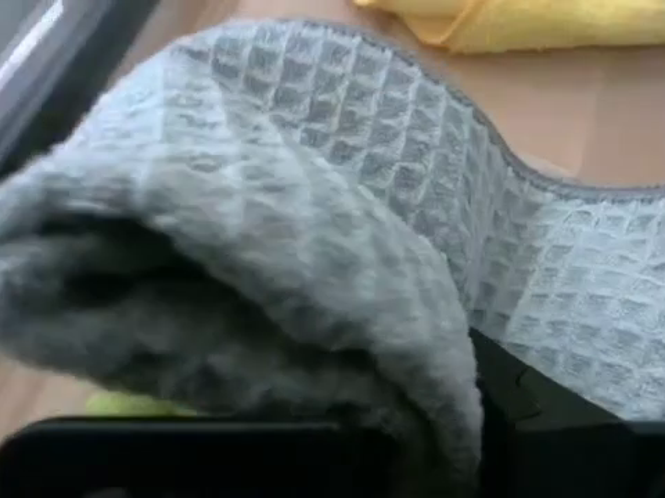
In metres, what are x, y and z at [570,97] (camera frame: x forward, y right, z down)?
(0.169, 0.094, -0.060)

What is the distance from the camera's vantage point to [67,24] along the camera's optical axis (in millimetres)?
190

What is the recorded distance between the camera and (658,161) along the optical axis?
6.24 inches

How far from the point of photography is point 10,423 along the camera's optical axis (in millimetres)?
150

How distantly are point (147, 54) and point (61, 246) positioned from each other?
147mm

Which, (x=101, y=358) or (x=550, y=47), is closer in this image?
(x=101, y=358)

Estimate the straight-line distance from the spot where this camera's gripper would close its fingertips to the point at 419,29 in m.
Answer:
0.13

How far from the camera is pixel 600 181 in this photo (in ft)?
0.52

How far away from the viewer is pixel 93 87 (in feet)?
0.60

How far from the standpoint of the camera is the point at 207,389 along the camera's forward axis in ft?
0.22

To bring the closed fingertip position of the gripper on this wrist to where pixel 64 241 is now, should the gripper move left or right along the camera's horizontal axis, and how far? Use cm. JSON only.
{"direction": "left", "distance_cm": 5.9}

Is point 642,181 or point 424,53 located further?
point 424,53

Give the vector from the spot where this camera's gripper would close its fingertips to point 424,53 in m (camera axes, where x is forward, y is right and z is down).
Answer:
(0.073, 0.017, -0.100)

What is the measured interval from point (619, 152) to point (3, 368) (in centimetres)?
22.8

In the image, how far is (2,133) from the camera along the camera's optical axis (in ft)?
0.58

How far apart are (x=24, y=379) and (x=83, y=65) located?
0.388 feet

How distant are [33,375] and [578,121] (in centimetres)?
21.2

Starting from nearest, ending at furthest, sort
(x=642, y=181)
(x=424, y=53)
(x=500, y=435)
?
(x=500, y=435) < (x=642, y=181) < (x=424, y=53)

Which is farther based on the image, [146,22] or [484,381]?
[146,22]

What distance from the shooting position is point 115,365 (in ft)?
0.22

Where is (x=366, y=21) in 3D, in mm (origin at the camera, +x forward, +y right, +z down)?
(186, 15, -95)

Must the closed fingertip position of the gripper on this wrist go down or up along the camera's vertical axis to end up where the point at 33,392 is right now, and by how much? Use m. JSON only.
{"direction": "down", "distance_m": 0.026}

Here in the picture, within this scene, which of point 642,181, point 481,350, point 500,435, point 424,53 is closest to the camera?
point 500,435

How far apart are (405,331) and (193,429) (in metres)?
0.04

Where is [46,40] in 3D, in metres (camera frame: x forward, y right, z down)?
(0.188, -0.112, -0.082)

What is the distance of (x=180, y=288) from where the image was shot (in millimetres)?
70
